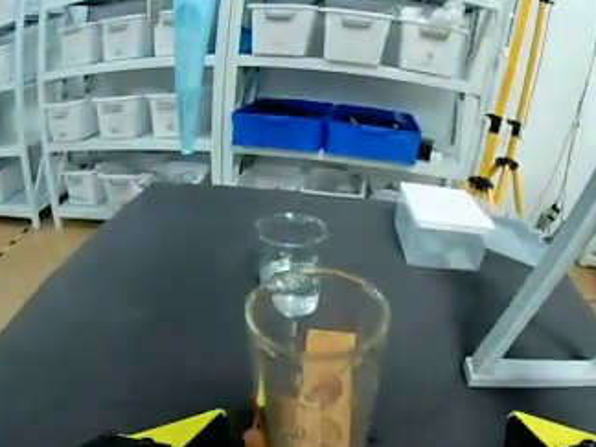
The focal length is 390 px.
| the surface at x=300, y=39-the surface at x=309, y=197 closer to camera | the surface at x=309, y=197 |
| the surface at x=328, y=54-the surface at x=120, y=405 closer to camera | the surface at x=120, y=405 |
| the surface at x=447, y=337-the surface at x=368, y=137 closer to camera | the surface at x=447, y=337 |
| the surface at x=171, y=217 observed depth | 56 cm |
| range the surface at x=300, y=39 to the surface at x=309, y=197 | 117 cm |
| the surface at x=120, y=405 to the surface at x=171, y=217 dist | 34 cm |
